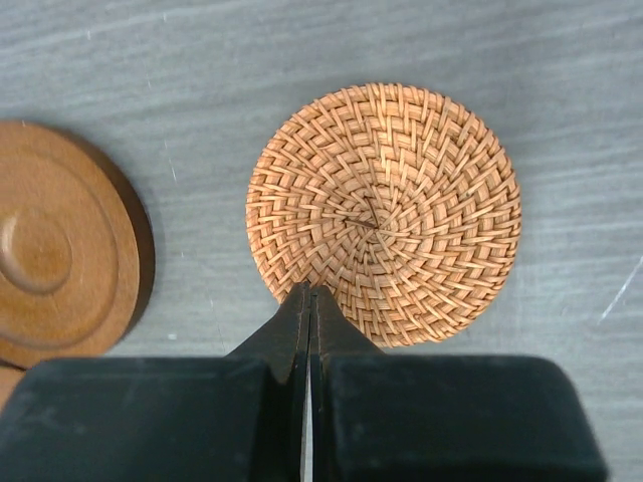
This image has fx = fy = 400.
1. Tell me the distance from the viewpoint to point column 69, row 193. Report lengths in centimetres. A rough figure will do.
About 16 centimetres from the camera.
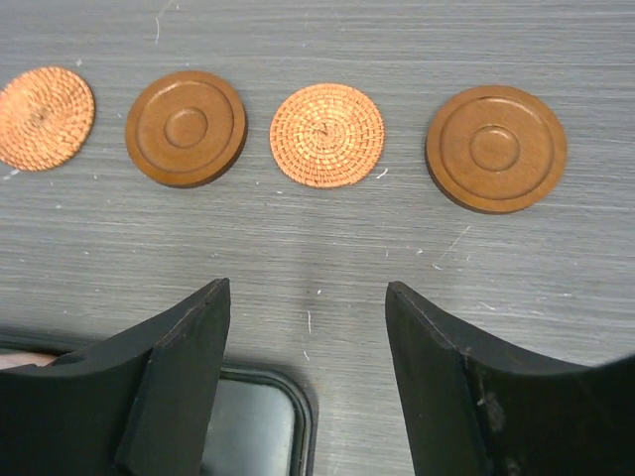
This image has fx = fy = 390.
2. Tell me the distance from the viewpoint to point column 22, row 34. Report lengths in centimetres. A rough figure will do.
About 39 centimetres from the camera.
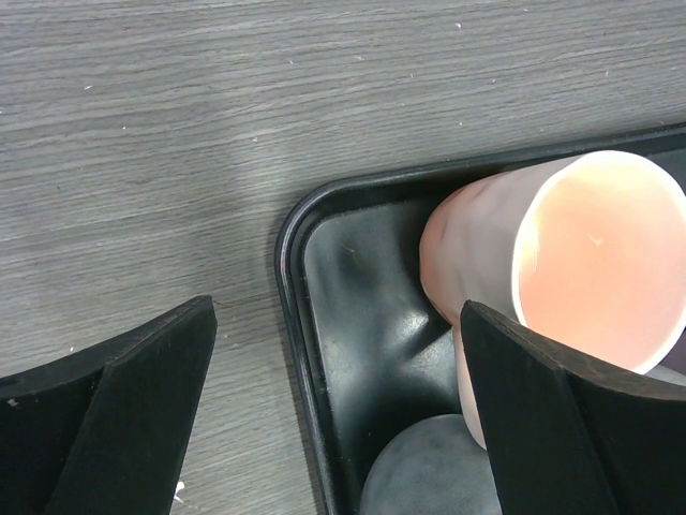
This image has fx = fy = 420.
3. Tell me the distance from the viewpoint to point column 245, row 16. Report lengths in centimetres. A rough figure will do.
About 20 centimetres from the camera.
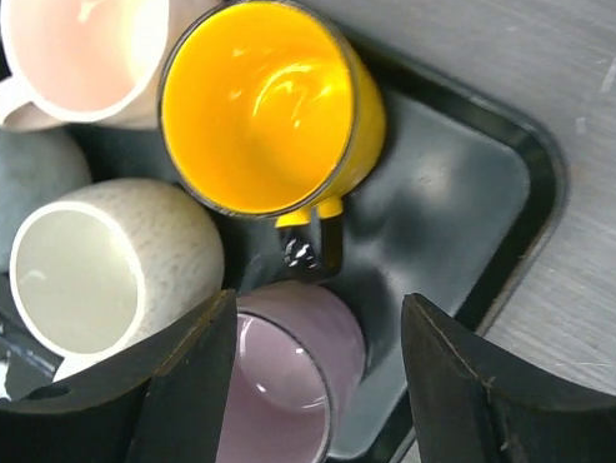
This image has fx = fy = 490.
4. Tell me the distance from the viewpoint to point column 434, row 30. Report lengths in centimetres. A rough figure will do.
About 25 centimetres from the camera.
